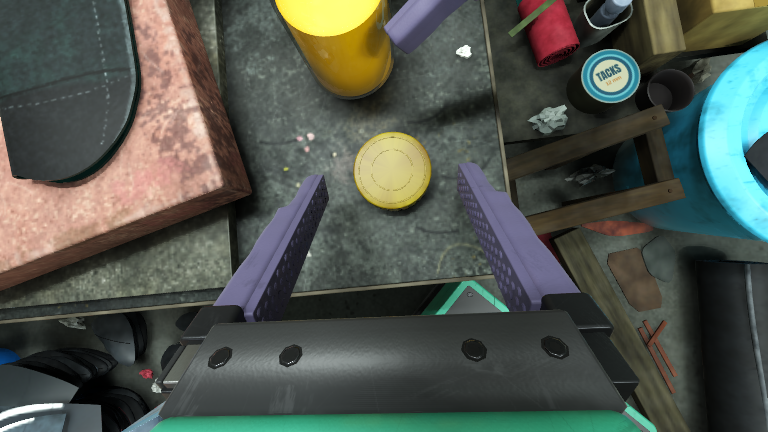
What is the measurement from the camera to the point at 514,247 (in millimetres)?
93

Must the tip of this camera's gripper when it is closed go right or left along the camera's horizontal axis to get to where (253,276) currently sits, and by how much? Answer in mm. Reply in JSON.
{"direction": "left", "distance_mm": 48}

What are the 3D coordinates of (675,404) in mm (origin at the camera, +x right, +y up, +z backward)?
(722, -467, -691)

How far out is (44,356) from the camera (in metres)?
0.783

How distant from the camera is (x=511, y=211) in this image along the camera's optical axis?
11.2cm

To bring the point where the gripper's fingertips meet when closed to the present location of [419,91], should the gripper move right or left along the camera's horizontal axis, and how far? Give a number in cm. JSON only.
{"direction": "right", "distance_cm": 2.2}

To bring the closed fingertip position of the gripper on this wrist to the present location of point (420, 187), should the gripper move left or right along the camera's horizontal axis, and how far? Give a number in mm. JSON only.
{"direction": "right", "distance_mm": 20}

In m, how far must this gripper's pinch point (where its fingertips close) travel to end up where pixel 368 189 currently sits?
0.026

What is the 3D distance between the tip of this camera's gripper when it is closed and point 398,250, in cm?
5.6

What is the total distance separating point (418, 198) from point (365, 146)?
51 millimetres

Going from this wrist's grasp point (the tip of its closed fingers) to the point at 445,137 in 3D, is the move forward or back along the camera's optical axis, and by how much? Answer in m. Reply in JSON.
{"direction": "forward", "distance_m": 0.035}

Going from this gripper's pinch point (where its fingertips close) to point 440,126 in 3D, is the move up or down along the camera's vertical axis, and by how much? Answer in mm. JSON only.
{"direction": "up", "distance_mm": 45}

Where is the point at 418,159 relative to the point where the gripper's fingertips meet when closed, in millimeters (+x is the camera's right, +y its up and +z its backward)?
(19, 17, -20)

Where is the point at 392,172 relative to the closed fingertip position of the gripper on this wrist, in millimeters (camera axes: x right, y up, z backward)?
(2, 9, -21)

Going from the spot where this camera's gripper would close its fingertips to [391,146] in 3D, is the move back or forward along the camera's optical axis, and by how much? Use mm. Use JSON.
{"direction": "forward", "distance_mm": 22}

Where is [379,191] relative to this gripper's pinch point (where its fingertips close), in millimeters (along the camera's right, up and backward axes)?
(-7, -4, -21)

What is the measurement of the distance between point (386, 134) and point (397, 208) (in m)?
0.051

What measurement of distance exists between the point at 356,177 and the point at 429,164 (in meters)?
0.050

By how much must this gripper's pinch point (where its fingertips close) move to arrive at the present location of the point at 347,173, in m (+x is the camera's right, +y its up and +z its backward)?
(-0.031, 0.011, -0.039)

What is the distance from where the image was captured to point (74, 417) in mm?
672
